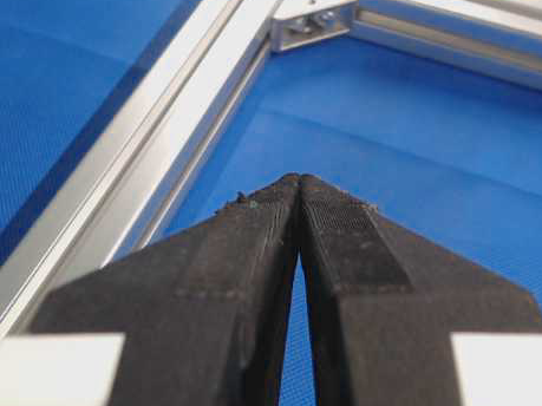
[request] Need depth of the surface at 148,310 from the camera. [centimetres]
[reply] About 7.4 centimetres
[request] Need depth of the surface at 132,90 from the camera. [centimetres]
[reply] About 31.7 centimetres
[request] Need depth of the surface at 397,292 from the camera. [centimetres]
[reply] About 7.7 centimetres
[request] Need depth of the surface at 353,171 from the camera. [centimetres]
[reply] About 29.5 centimetres
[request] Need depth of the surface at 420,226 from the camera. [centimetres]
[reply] About 28.0 centimetres
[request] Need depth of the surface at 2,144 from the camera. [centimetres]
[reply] About 29.5 centimetres
